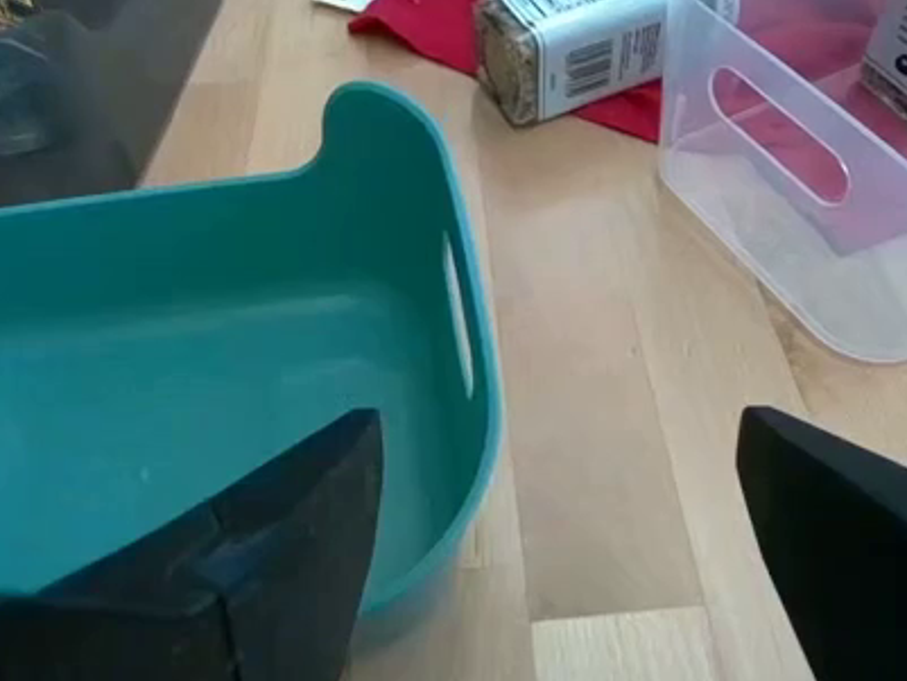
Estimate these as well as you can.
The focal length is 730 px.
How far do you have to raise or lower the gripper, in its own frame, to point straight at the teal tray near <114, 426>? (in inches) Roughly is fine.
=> down: 2 inches
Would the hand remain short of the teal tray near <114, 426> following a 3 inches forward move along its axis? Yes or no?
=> yes
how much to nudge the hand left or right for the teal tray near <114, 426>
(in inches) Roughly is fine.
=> left: 5 inches
